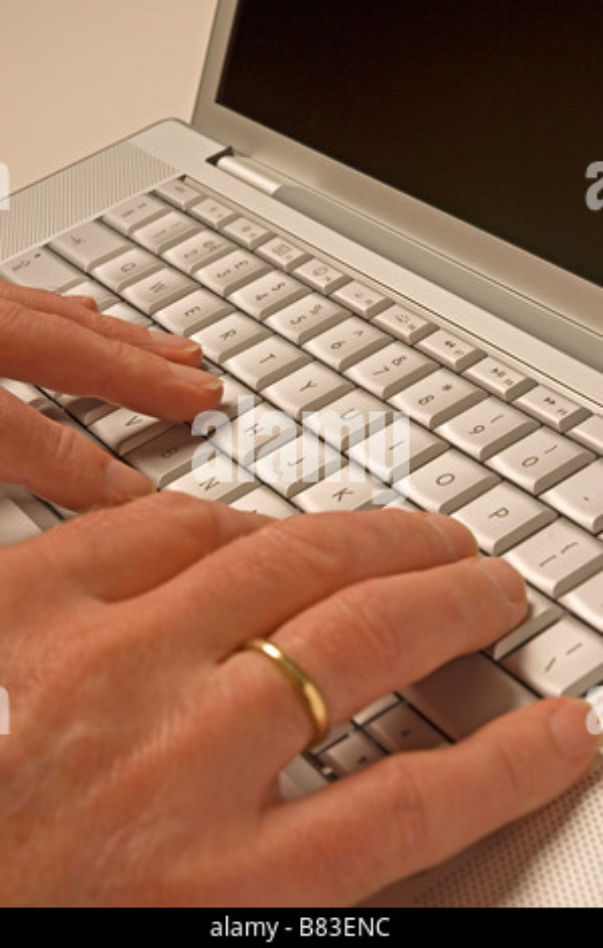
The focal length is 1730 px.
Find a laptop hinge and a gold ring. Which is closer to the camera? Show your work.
Laptop hinge: at (253, 174), depth ≈ 52.3 cm
Gold ring: at (297, 682), depth ≈ 34.0 cm
Depths: 34.0 < 52.3
Answer: gold ring
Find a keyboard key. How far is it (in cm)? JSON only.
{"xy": [466, 694], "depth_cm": 36.1}
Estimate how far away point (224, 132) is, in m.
0.54
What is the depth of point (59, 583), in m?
0.36
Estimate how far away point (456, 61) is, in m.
0.47
